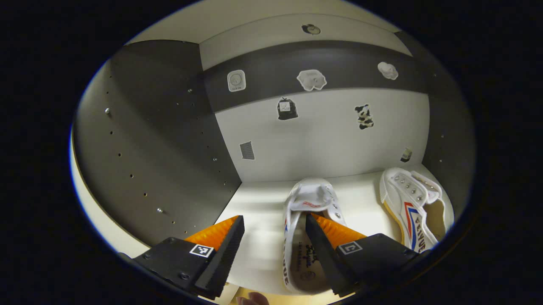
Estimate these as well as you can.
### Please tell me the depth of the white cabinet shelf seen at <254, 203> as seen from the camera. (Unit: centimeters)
25.6

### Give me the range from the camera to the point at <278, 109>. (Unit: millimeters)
220

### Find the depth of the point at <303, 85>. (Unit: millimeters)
187

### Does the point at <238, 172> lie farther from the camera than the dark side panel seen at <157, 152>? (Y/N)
Y

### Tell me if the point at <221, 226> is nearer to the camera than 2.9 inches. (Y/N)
N

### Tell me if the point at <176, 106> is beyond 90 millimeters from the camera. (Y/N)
Y

